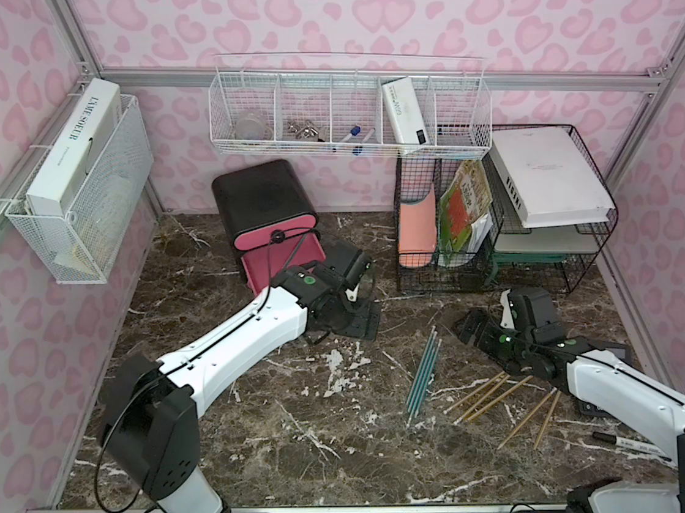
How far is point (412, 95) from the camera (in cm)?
93.9
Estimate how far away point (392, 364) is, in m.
0.95
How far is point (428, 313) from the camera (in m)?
1.03
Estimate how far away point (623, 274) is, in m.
1.15
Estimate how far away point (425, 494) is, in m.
0.80
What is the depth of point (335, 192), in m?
1.24
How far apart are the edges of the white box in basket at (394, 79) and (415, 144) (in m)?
0.14
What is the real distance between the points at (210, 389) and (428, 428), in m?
0.52
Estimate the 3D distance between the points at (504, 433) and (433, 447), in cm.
13.9
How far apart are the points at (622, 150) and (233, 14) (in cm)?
93.2
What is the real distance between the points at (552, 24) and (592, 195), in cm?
35.0
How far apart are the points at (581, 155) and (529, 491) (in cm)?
68.4
